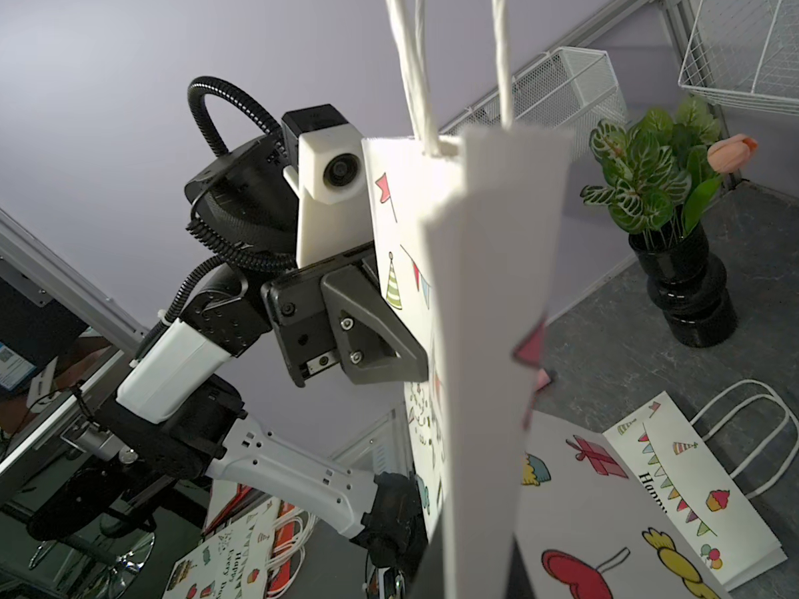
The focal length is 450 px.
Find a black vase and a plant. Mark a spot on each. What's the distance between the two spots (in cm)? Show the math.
Black vase: at (684, 270), depth ~ 58.0 cm
Plant: at (653, 159), depth ~ 52.3 cm
Offset across the image ~ 13.8 cm
Depth offset = 58.0 - 52.3 = 5.7 cm
Distance = sqrt(offset across the image**2 + depth offset**2) = sqrt(13.8**2 + 5.7**2) = 14.9 cm
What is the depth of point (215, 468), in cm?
48.7
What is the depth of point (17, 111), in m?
0.605
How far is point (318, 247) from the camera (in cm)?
23.4
